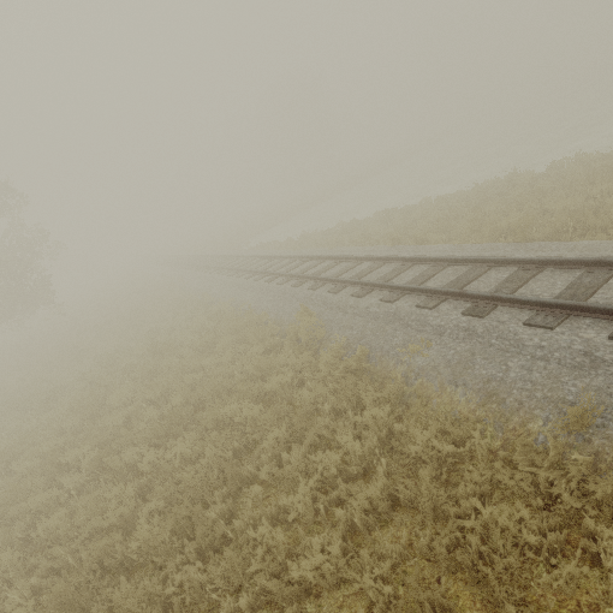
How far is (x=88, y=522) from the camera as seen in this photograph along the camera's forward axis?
6271 millimetres

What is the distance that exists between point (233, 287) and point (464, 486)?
14.6 metres

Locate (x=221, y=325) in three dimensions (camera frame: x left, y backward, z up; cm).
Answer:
(292, -1353, -68)

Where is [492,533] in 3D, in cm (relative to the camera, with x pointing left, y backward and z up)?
(-203, -398, -248)

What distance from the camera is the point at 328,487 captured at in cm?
550

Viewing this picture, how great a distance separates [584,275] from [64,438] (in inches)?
499

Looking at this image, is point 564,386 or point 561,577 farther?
point 564,386

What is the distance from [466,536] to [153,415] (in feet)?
24.0

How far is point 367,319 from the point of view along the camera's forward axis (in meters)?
8.97

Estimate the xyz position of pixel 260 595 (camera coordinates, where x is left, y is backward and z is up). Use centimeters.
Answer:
(53, -428, -333)

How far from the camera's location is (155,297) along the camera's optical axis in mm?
23989

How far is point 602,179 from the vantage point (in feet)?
36.1

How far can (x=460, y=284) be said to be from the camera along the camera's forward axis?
820cm

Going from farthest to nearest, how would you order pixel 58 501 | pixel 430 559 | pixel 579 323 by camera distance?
pixel 58 501 > pixel 579 323 > pixel 430 559

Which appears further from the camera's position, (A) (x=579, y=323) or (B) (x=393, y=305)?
(B) (x=393, y=305)

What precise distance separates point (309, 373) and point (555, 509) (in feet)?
16.8

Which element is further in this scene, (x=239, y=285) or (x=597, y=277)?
(x=239, y=285)

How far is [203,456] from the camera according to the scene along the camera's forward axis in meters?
6.91

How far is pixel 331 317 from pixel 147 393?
5206 mm

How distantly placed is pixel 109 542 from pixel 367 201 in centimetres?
3150

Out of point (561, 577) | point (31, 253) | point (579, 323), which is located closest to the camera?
point (561, 577)

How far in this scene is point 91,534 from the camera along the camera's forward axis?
6.28 m

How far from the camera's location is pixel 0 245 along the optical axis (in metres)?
27.1
